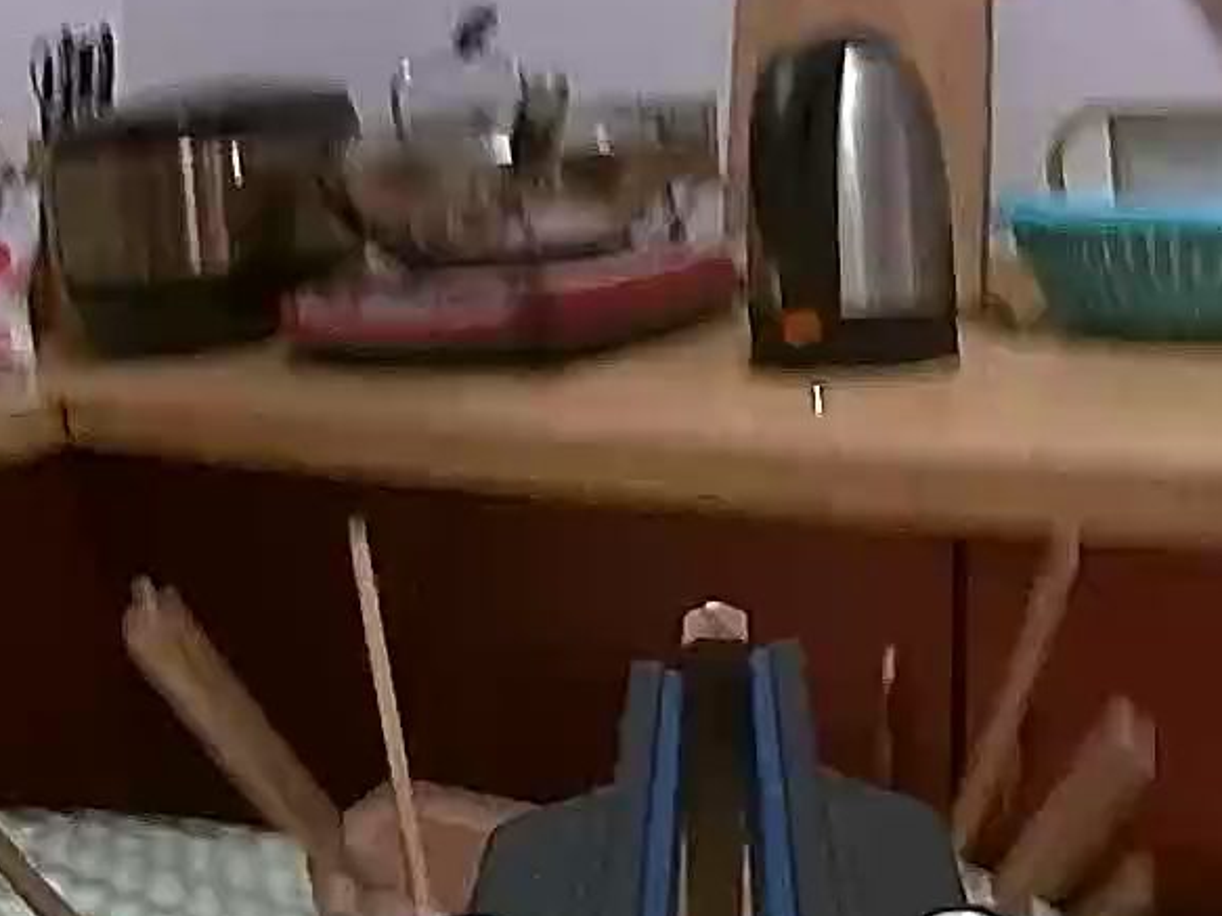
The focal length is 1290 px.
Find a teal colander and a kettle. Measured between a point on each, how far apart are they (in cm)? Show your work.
Teal colander: at (1179, 269), depth ≈ 86.0 cm
Kettle: at (849, 206), depth ≈ 82.8 cm
Difference across the image ≈ 24.1 cm
Depth difference = 86.0 − 82.8 = 3.2 cm
Total distance = √(difference across the image² + depth difference²) = √(24.1² + 3.2²) = 24.3 cm
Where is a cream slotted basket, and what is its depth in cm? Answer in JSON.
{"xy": [378, 881], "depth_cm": 36.8}
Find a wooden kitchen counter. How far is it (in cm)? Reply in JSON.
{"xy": [1116, 437], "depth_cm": 66.2}
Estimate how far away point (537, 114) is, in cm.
78.2
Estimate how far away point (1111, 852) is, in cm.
66.0
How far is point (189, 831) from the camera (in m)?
0.646
